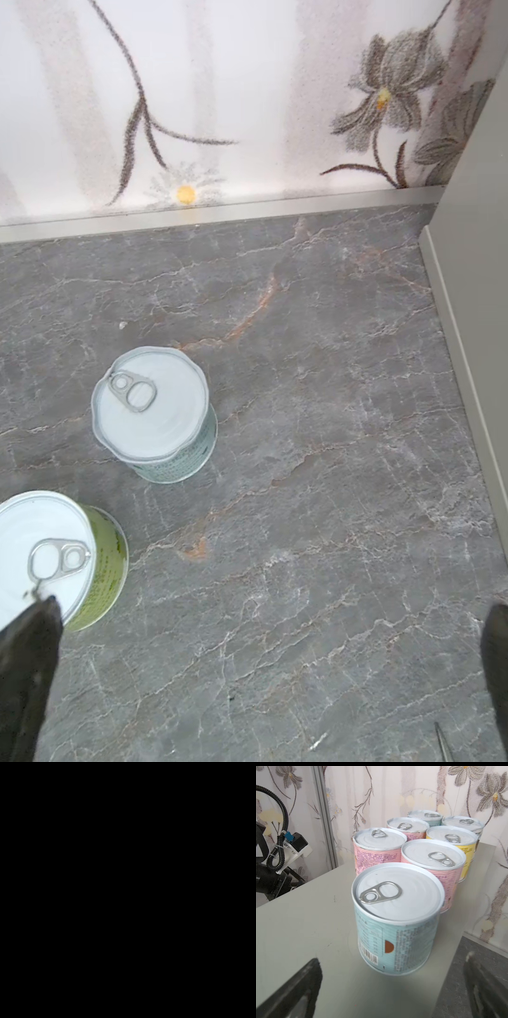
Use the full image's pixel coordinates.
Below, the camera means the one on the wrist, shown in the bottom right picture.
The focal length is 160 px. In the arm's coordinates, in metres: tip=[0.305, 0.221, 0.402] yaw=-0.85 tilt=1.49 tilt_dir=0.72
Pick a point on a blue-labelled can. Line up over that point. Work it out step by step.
Blue-labelled can: pixel (396, 919)
Spot straight below the gripper: (389, 1004)
Offset right in the image ~ 0.004 m
Offset up in the image ~ 0.022 m
Image right, in the arm's axes = (cos(yaw), sin(yaw)) = (cos(-0.85), sin(-0.85)) = (0.660, -0.751)
Image up, in the arm's axes = (-sin(yaw), cos(yaw)) = (0.751, 0.660)
Move = offset right * image right + offset up * image up = 0.004 * (0.660, -0.751) + 0.022 * (0.751, 0.660) = (0.019, 0.012) m
Goal = tip + move = (0.305, 0.221) + (0.019, 0.012) = (0.324, 0.233) m
Distance to move = sqrt(0.019**2 + 0.012**2) = 0.022 m
Already lined up (within 0.02 m)? 0.022 >= 0.02, so no
